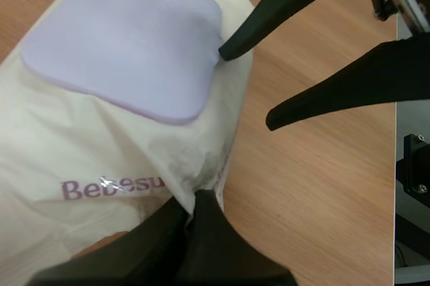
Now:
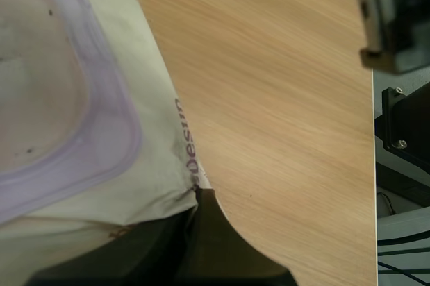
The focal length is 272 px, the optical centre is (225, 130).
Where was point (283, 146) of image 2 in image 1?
[310, 175]
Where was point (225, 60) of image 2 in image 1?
[263, 92]
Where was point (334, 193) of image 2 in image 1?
[355, 225]
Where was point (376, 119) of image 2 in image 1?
[397, 162]
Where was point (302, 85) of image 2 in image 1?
[330, 122]
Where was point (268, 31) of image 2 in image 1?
[302, 70]
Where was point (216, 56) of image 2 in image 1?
[256, 87]
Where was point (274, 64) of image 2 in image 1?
hidden
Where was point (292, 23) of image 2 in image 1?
[324, 65]
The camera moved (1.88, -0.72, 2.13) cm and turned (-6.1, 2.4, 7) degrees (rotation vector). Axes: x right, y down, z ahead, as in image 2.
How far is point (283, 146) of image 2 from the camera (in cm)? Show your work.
Match in image 1: (310, 175)
Lens distortion: small
With the camera's turn undone = (310, 175) rotated by (6.1, -2.4, -7) degrees = (300, 136)
Parallax in x = 300 - 283 = 17 px
Pixels from centre = 300 - 225 = 75 px
Depth = (focal length * move right - pixels from centre * move ahead) / parallax = (272 * 1.88 - 75 * 2.13) / 17 = (511.36 - 159.75) / 17 = 351.61 / 17 = 20.7 cm
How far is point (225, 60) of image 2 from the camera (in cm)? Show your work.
Match in image 1: (263, 92)
Lens distortion: small
With the camera's turn undone = (263, 92) rotated by (6.1, -2.4, -7) degrees = (245, 58)
Parallax in x = 245 - 225 = 20 px
Pixels from centre = 245 - 225 = 20 px
Depth = (focal length * move right - pixels from centre * move ahead) / parallax = (272 * 1.88 - 20 * 2.13) / 20 = (511.36 - 42.6) / 20 = 468.76 / 20 = 23.4 cm
